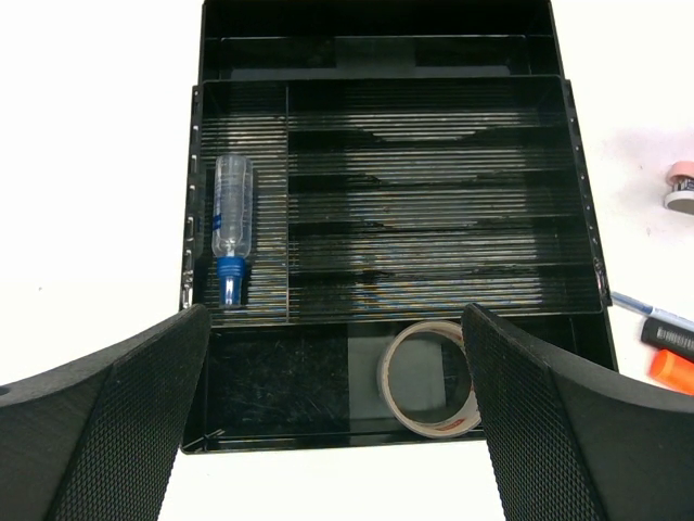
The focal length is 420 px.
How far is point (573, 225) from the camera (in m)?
0.35
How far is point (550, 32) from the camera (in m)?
0.39
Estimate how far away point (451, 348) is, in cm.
35.8
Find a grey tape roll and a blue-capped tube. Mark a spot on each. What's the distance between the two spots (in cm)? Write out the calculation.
Grey tape roll: at (431, 378), depth ≈ 35.2 cm
Blue-capped tube: at (232, 226), depth ≈ 34.8 cm
Gap across the image ≈ 20.7 cm
Depth gap = 35.2 − 34.8 = 0.4 cm
Distance = √(gap across the image² + depth gap²) = √(20.7² + 0.4²) = 20.7 cm
